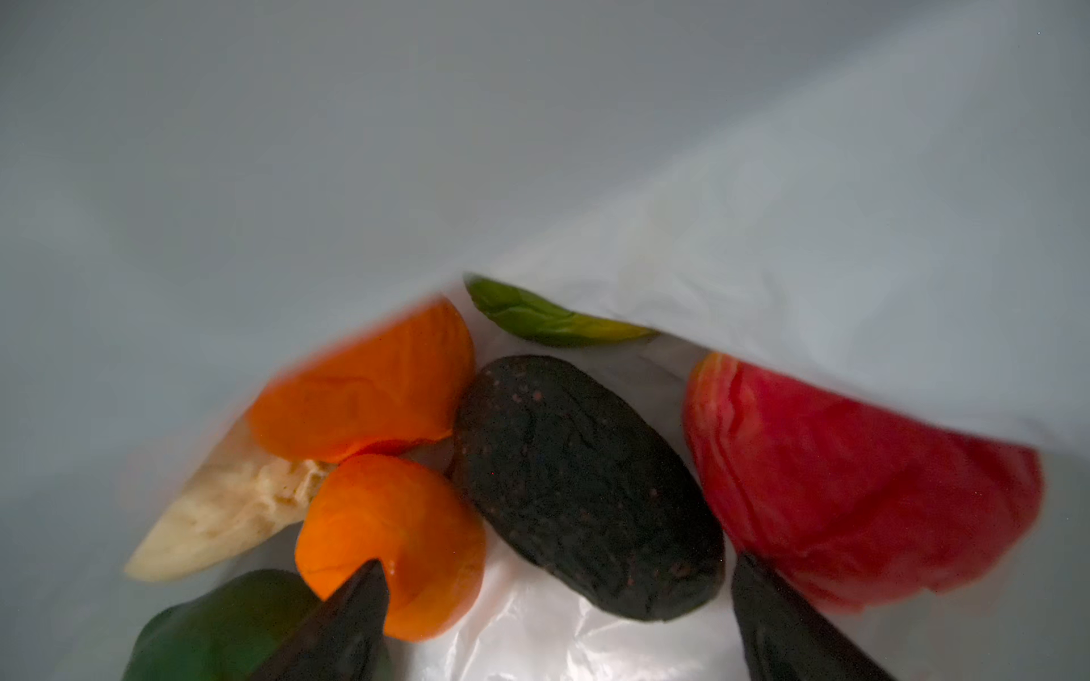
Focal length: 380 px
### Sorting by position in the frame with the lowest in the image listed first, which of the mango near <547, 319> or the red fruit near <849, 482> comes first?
The red fruit.

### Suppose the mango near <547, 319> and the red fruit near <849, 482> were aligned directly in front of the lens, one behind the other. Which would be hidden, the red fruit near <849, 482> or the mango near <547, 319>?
The mango.

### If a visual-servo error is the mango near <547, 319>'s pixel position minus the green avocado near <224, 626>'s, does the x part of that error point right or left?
Right.

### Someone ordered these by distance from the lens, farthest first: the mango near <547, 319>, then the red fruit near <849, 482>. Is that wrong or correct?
Correct.

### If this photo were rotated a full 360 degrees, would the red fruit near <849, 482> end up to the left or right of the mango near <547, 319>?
Right.

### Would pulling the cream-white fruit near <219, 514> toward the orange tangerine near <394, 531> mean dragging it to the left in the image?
No.

